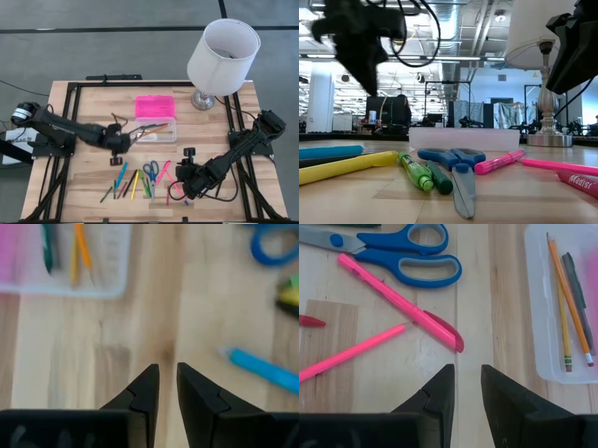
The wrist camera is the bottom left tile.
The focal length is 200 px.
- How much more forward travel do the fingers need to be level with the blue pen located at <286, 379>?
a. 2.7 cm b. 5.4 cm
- b. 5.4 cm
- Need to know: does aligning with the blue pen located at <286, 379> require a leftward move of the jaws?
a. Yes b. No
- b. No
